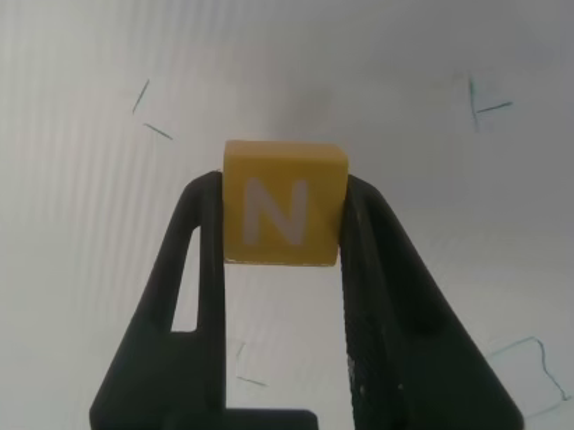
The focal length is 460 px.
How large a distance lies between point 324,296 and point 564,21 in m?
0.13

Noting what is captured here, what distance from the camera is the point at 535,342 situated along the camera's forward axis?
0.685ft

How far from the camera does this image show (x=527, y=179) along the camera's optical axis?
0.574ft

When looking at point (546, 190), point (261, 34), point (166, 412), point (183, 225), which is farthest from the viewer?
point (546, 190)

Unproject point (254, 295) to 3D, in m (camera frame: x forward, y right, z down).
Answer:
(0.185, -0.013, 0.033)

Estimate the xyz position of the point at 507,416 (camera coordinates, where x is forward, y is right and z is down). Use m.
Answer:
(0.067, 0.031, 0.029)

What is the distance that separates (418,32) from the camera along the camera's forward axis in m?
0.15

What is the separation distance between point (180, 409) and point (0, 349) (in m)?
0.16

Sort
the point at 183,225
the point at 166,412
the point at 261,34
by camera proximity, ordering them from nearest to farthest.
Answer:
the point at 166,412 < the point at 183,225 < the point at 261,34

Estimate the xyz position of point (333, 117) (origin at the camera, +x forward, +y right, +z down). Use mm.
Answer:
(158, 15, -33)

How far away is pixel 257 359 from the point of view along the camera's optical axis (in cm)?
19.9

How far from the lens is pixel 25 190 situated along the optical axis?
15.6cm

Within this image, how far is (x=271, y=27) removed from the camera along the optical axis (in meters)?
0.14

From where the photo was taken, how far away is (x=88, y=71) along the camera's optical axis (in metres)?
0.14

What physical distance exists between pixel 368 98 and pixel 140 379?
120 millimetres

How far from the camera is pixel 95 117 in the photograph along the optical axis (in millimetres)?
149

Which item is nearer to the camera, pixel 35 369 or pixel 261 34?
pixel 261 34

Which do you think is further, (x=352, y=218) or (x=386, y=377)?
(x=352, y=218)

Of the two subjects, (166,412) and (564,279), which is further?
(564,279)

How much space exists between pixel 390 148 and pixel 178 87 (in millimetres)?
77

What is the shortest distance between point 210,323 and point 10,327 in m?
0.15

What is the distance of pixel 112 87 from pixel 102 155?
2.4cm

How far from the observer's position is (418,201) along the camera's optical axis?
174 mm
